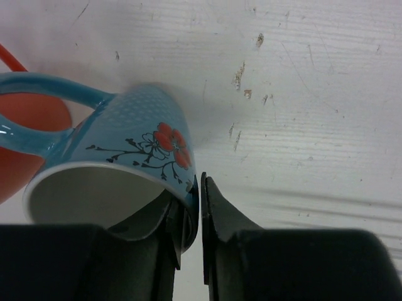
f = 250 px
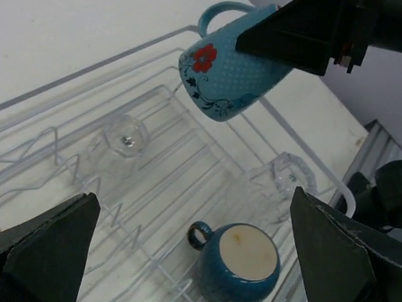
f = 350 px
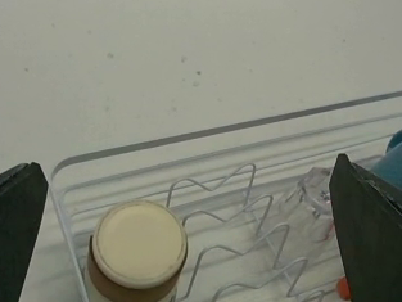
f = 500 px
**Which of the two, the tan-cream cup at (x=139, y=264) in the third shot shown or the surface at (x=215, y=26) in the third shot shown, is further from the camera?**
the surface at (x=215, y=26) in the third shot shown

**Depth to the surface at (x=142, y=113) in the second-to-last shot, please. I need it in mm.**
485 mm

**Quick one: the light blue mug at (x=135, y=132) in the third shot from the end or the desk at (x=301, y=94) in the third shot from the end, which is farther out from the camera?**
the desk

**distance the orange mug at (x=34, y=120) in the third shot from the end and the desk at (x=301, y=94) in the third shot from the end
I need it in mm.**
198 mm

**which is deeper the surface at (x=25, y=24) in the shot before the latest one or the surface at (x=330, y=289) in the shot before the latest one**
the surface at (x=25, y=24) in the shot before the latest one

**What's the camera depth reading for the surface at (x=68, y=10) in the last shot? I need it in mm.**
629 mm

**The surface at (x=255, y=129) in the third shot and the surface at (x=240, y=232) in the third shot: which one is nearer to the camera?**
the surface at (x=240, y=232) in the third shot

